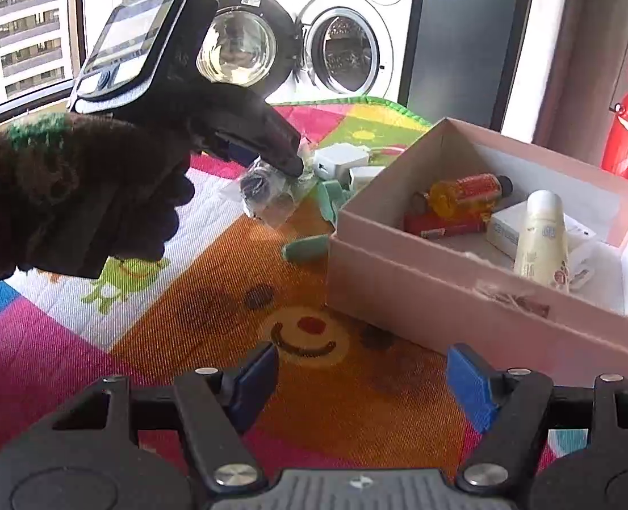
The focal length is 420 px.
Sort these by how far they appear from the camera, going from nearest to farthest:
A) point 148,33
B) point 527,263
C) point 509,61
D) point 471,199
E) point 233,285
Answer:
point 148,33, point 527,263, point 233,285, point 471,199, point 509,61

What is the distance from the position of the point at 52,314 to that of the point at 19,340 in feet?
0.099

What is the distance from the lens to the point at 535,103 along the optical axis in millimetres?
1039

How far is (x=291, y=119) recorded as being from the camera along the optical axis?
1.631 feet

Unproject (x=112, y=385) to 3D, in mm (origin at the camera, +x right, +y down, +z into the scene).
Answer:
(-46, 29, 85)

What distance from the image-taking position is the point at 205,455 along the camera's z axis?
0.063 m

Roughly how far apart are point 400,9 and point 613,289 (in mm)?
1242

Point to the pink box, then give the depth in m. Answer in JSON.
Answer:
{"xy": [498, 316], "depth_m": 0.193}

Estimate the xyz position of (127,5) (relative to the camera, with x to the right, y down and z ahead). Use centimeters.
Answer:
(-12.2, -15.3, 21.3)

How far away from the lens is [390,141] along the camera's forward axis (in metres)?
0.460

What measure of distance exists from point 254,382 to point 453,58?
1313mm

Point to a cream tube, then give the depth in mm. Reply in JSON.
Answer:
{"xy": [541, 239], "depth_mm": 245}

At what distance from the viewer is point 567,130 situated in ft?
3.888

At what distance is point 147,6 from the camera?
202 millimetres

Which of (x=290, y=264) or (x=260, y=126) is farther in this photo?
(x=290, y=264)

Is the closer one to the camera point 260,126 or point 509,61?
point 260,126

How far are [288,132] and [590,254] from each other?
0.875ft

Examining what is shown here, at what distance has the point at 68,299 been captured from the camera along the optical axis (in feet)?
0.824

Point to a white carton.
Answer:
[513, 225]

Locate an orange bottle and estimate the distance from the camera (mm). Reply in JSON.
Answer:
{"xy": [464, 194], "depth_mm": 305}

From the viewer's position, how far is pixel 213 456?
63 millimetres
